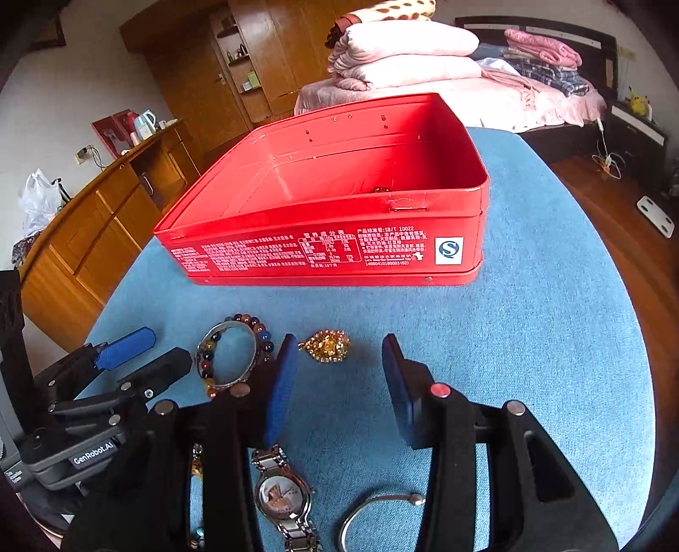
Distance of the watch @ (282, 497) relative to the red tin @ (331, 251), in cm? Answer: It comes to 13.5 cm.
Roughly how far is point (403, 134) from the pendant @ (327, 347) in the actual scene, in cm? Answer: Approximately 27.3 cm.
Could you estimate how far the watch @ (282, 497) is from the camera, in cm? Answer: Around 8.8 cm.
